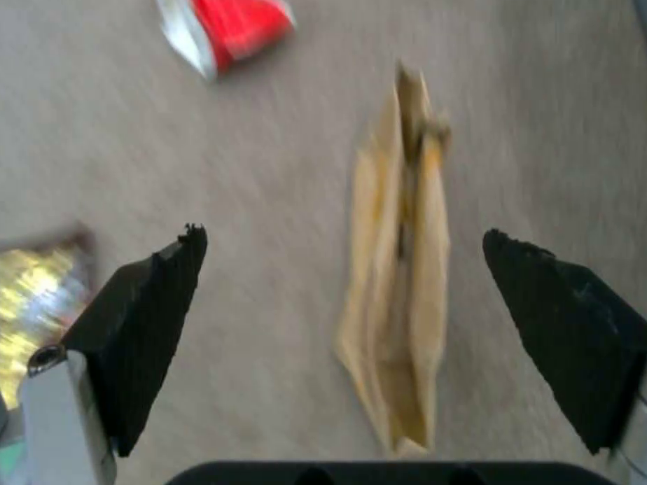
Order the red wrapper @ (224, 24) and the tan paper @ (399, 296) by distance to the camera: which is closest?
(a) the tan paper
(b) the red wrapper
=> a
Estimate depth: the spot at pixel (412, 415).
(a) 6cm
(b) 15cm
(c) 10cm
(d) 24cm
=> d
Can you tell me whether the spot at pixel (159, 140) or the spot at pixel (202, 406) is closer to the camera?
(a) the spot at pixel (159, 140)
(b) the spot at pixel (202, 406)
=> b
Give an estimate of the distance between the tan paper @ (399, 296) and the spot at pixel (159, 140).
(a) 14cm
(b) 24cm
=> b
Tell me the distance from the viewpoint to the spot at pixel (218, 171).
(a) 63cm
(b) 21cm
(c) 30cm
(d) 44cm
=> c
